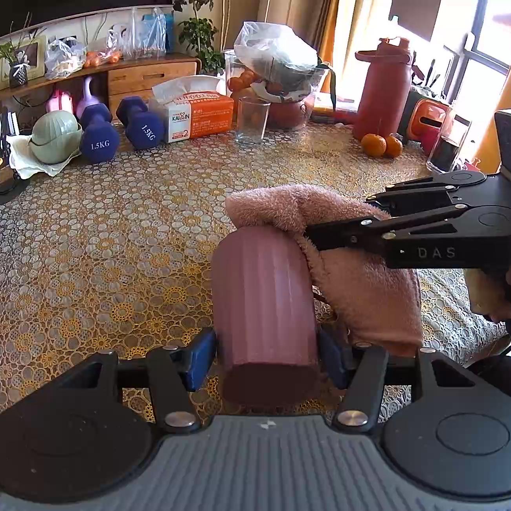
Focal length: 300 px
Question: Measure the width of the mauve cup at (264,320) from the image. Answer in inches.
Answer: 2.1 inches

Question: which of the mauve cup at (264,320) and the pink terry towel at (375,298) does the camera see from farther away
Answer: the pink terry towel

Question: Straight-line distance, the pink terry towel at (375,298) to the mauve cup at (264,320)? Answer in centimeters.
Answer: 7.8 centimeters

